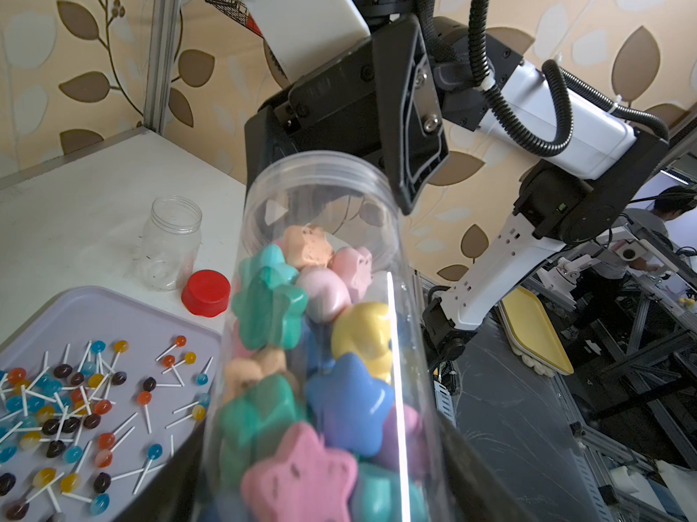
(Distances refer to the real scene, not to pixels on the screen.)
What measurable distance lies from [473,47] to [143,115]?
81.2 centimetres

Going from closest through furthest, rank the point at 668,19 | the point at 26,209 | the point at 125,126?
the point at 26,209, the point at 668,19, the point at 125,126

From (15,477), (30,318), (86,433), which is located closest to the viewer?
(15,477)

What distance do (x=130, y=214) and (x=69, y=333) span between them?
232 millimetres

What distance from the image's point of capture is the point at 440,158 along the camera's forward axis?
0.591 ft

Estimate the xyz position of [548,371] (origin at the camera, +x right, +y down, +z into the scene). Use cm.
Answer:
(54.9, 28.7, 85.1)

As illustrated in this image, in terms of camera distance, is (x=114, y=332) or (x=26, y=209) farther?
(x=26, y=209)

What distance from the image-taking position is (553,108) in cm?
27.5

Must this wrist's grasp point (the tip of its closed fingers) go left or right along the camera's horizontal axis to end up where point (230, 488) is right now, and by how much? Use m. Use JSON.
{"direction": "left", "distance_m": 0.018}

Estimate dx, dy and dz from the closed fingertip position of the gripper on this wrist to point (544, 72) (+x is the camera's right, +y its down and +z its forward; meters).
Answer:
(0.174, -0.203, 0.169)

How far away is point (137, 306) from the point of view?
38.9 cm

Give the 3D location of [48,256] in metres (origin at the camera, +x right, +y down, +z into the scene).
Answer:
(-0.419, -0.006, 0.376)

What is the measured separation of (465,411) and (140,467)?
548 millimetres

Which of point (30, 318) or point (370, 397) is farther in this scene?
point (30, 318)

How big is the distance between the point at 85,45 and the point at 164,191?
25.1 centimetres

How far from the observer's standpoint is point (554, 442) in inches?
26.77

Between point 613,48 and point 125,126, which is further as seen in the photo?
point 125,126

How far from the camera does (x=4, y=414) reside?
0.257 meters

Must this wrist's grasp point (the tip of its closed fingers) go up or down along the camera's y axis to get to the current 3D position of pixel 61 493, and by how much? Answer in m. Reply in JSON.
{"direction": "down", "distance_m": 0.150}

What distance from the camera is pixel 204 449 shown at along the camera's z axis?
0.065 metres

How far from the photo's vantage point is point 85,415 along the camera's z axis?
0.288 metres

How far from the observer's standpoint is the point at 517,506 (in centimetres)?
5.7

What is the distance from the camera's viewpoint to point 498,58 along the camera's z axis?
0.243m

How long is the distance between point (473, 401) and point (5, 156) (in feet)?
3.061

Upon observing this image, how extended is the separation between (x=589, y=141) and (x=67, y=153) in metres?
0.816

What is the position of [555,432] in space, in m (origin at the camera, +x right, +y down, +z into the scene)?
(0.473, 0.369, 0.708)

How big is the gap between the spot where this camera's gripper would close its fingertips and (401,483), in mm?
39
